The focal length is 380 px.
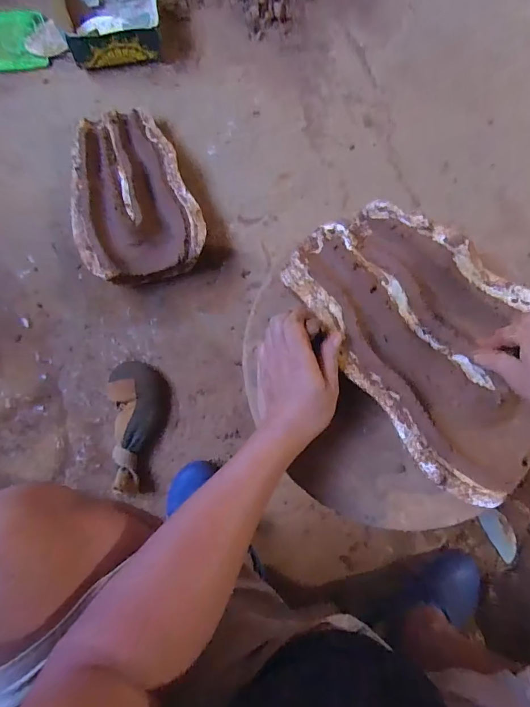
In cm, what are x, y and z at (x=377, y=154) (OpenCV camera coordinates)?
(24.6, -43.5, 82.7)

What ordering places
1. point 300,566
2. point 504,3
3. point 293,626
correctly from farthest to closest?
point 504,3 > point 300,566 > point 293,626

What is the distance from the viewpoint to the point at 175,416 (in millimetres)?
717

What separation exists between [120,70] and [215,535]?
918 millimetres

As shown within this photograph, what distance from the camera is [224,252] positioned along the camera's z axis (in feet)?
2.503

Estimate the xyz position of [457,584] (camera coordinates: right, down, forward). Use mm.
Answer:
(323, 389, 636)

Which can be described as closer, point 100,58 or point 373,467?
point 373,467

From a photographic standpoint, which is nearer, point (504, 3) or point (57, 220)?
point (57, 220)

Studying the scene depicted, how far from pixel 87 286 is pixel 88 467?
1.119 feet

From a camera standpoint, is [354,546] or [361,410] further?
[354,546]

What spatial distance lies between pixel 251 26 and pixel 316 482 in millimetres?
959

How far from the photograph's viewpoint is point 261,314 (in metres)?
0.466

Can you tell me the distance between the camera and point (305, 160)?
0.801 metres

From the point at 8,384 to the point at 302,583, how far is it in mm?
655

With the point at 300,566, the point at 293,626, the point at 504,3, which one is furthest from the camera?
the point at 504,3

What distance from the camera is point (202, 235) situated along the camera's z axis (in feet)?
2.299

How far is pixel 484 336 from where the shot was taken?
17.12 inches

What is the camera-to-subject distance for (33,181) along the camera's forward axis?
2.511ft

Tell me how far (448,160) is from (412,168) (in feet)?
0.275

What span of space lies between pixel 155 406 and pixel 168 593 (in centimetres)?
44.7

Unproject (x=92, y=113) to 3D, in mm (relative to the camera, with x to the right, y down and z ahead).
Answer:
(-338, -472, 743)

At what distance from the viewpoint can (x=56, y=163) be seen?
0.766 meters

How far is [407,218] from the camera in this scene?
0.443 m
